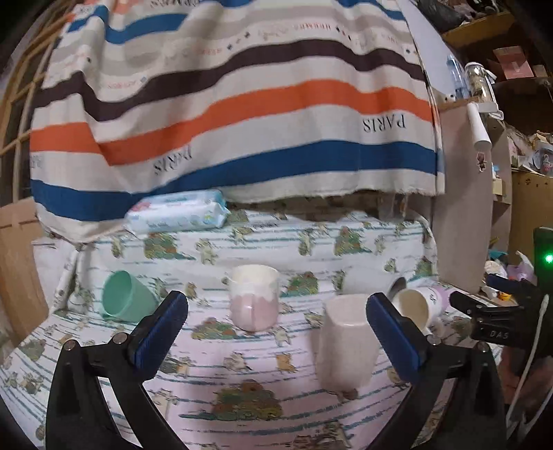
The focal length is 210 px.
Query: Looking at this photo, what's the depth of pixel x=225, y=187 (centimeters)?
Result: 45.8 cm
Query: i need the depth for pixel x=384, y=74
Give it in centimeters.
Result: 35.7 cm
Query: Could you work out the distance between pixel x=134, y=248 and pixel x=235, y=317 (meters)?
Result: 0.244 m
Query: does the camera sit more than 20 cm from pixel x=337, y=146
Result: yes
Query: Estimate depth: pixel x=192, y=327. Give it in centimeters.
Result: 31.4 cm
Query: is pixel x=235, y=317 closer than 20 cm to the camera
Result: no
